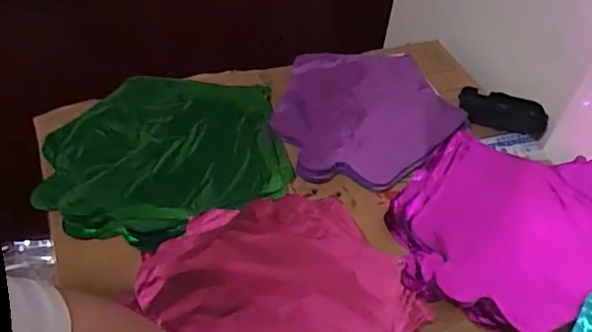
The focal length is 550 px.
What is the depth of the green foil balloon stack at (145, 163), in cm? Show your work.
Opposite edges: (31, 203), (271, 103)
True size: about 29.6 cm
Size in the image = sqrt((271 - 31)^2 + (203 - 103)^2) = 260 px
Distance from the camera = focal length * true size / size in the image = 550 * 29.6 / 260 = 62.6 cm
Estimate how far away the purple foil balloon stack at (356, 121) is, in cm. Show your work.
Opposite edges: (270, 120), (466, 119)
True size: about 24.5 cm
Size in the image = sqrt((466 - 270)^2 + (120 - 119)^2) = 196 px
Distance from the camera = focal length * true size / size in the image = 550 * 24.5 / 196 = 68.8 cm
